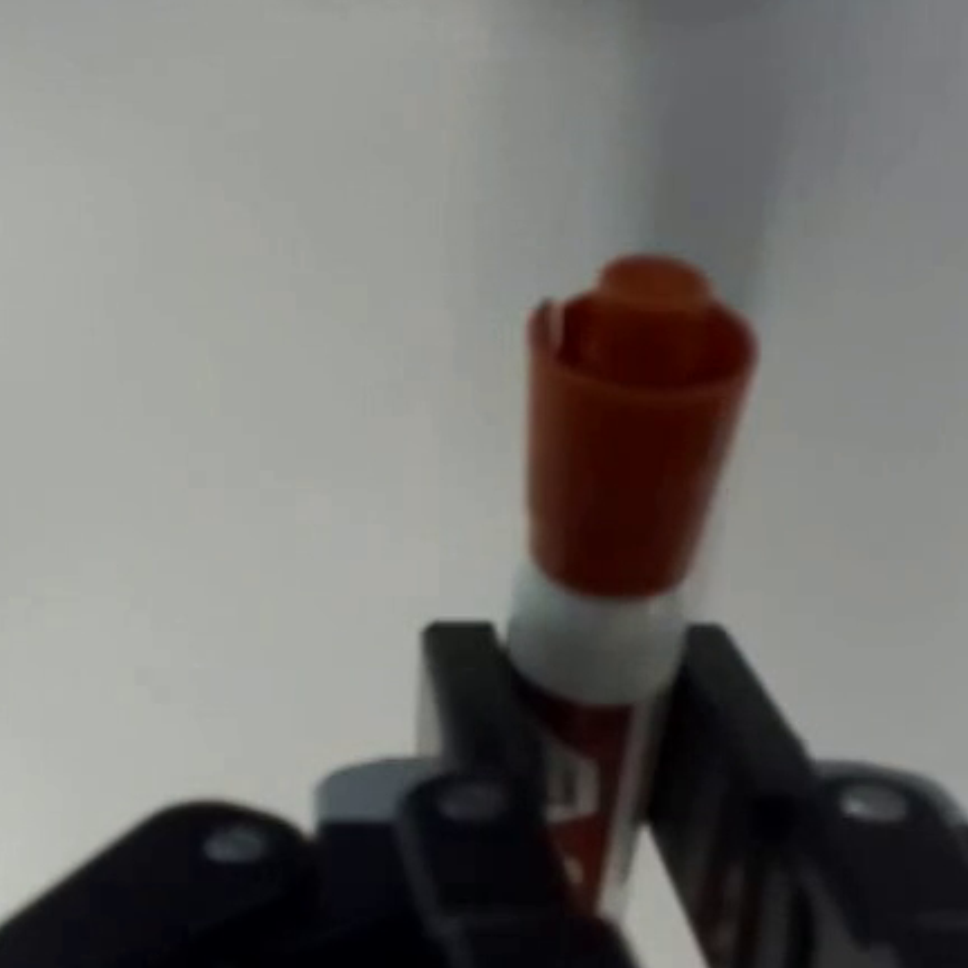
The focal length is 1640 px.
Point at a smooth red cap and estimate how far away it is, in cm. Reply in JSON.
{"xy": [644, 355], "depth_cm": 14.2}
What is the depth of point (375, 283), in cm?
25.9
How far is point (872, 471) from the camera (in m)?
0.27
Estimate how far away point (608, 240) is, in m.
0.26
